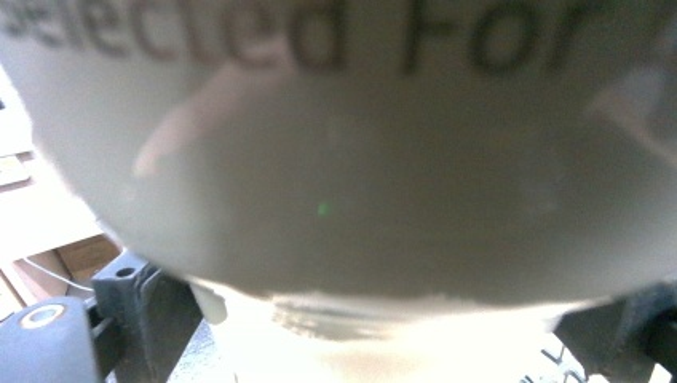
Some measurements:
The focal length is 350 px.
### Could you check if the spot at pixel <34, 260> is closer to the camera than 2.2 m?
Yep.

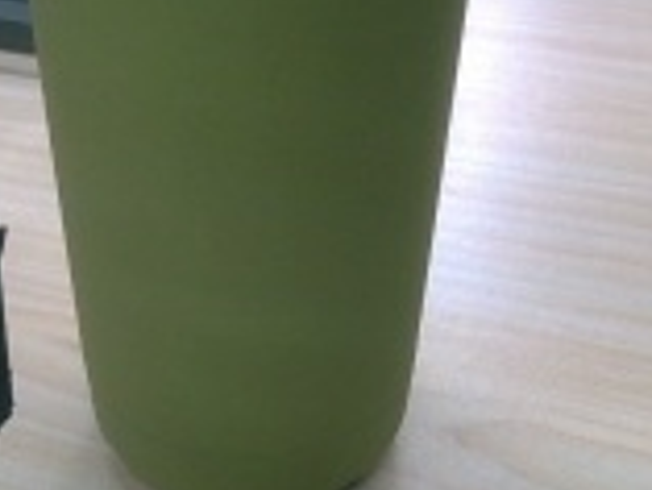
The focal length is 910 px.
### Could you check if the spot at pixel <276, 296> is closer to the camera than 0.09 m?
Nope.

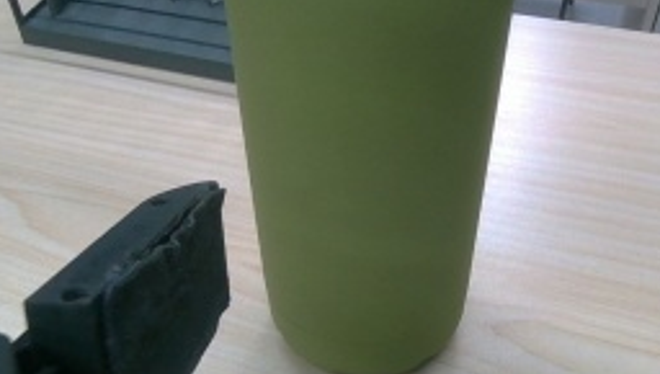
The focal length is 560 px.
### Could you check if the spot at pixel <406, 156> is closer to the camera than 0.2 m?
Yep.

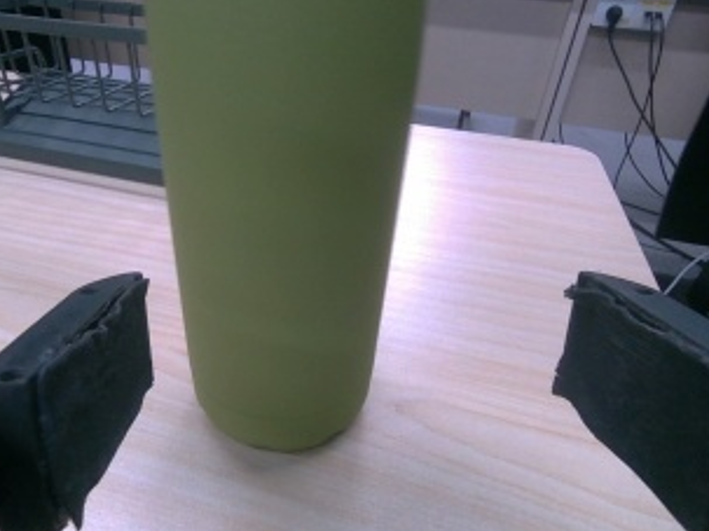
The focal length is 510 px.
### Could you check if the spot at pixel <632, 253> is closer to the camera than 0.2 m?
Nope.

